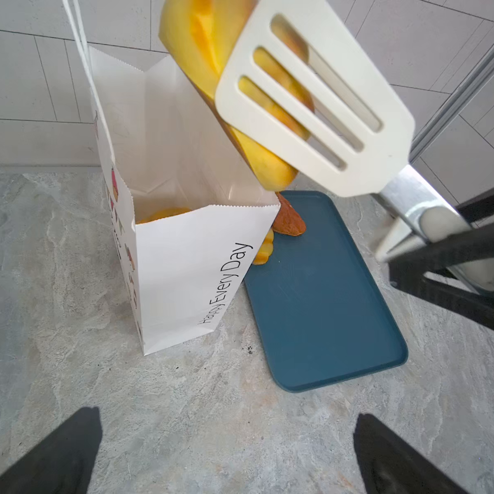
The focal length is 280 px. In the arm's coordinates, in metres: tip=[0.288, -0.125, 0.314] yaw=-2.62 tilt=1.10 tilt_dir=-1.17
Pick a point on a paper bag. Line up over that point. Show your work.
Paper bag: at (189, 264)
Going straight down, the gripper lands at: (166, 459)
Offset right in the picture ≈ -0.010 m, ignoring height (the point only appears right of the landing spot because of the viewpoint)
Offset up in the picture ≈ 0.122 m
Picture right, in the arm's axes = (cos(yaw), sin(yaw)) = (cos(-2.62), sin(-2.62)) = (-0.867, -0.498)
Picture up, in the arm's axes = (-sin(yaw), cos(yaw)) = (0.498, -0.867)
Move = offset right × picture right + offset up × picture up = -0.010 × (-0.867, -0.498) + 0.122 × (0.498, -0.867) = (0.069, -0.101) m
Goal = tip + move = (0.288, -0.125) + (0.069, -0.101) = (0.357, -0.226) m
Length of the move = √(0.069² + (-0.101)²) = 0.122 m
Already lined up (within 0.02 m)? 0.122 ≥ 0.02, so no
